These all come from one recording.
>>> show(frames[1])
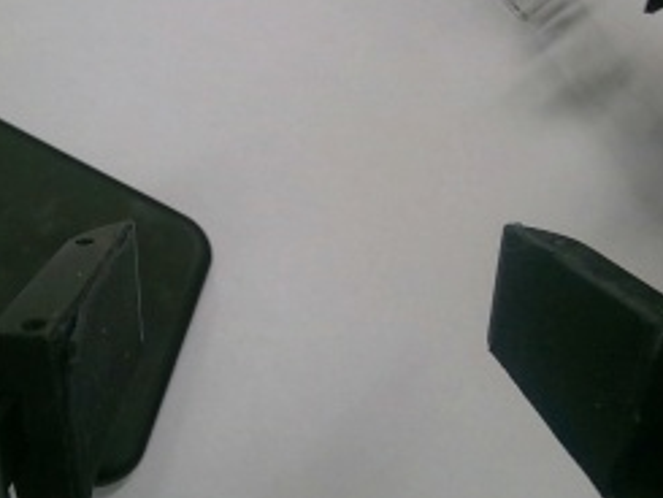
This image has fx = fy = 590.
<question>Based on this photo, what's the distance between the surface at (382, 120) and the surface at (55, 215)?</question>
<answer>roughly 151 millimeters</answer>
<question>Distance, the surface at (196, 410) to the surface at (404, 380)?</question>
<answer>roughly 77 millimeters</answer>
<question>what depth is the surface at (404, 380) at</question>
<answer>roughly 203 millimeters</answer>
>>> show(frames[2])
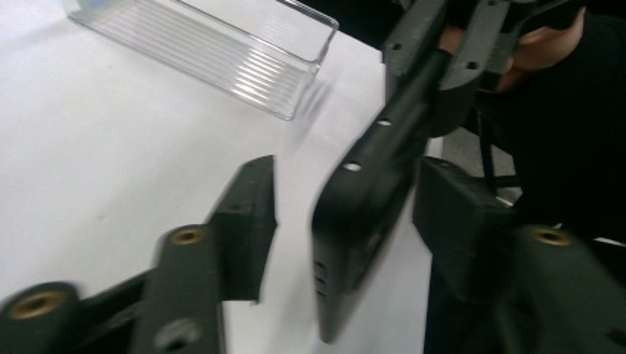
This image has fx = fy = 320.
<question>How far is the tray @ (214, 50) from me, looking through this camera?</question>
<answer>roughly 359 millimeters</answer>
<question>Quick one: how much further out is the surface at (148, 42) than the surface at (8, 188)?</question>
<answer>roughly 122 millimeters</answer>
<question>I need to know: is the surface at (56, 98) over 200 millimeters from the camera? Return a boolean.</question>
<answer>true</answer>
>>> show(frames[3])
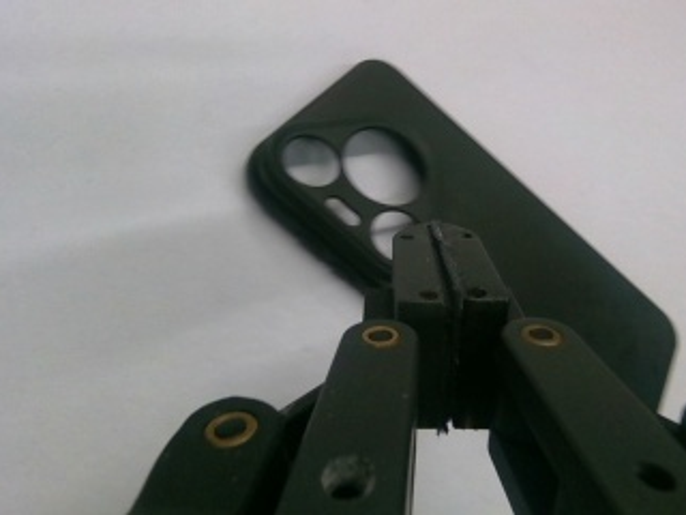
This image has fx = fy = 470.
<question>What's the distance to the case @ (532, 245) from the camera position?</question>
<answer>roughly 164 millimeters</answer>
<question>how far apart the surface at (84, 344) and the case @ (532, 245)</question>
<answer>roughly 142 millimeters</answer>
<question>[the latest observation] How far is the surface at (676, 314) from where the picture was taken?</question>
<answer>roughly 191 millimeters</answer>
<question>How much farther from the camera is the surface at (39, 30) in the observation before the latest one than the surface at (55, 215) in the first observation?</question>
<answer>152 millimeters</answer>
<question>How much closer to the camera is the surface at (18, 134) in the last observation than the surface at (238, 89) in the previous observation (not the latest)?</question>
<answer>201 millimeters</answer>
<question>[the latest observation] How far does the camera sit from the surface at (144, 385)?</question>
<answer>roughly 122 millimeters</answer>
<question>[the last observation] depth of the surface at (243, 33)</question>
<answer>roughly 171 millimeters</answer>
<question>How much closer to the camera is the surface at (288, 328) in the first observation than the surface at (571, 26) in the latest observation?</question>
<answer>56 millimeters</answer>
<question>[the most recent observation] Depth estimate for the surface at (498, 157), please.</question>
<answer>roughly 190 millimeters</answer>
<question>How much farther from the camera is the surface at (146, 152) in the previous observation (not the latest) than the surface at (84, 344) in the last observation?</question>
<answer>138 millimeters</answer>
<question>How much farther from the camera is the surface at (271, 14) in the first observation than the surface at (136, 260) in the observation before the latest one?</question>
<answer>34 millimeters</answer>
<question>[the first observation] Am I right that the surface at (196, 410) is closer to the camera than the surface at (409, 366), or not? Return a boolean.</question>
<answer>true</answer>
